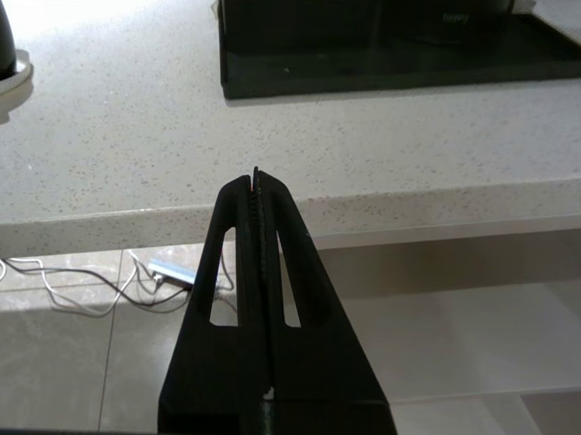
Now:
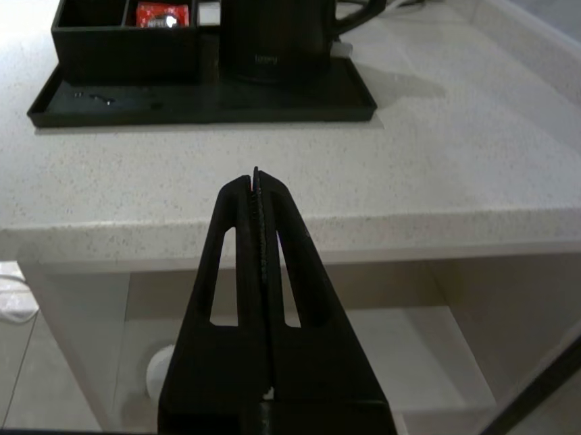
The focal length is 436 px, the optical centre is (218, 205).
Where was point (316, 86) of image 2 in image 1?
[505, 45]
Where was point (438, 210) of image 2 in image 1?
out of view
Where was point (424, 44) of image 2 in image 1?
out of view
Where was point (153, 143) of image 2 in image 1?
[363, 109]
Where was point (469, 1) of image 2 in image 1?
out of view
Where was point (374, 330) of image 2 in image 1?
[519, 305]
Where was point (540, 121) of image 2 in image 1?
out of view
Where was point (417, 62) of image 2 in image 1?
out of view
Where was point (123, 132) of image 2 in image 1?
[324, 100]
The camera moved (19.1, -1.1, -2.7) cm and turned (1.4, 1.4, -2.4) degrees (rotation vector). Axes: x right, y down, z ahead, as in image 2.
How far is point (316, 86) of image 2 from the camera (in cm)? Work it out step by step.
Same point in image 1: (505, 45)
Lens distortion: small
Corrected for the turn = (505, 45) rotated by (-1.4, -1.4, 2.4) degrees = (494, 71)
Parallax in x = 494 - 316 = 178 px
Pixels from centre = 494 - 218 = 276 px
Depth = (focal length * move right - pixels from centre * move ahead) / parallax = (436 * 19.1 - 276 * (-2.7)) / 178 = (8327.6 - (-745.2)) / 178 = 9072.8 / 178 = 51.0 cm
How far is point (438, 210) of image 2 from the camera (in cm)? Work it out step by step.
Same point in image 1: out of view, so can't triangulate
Depth by eye ~ 35.7 cm
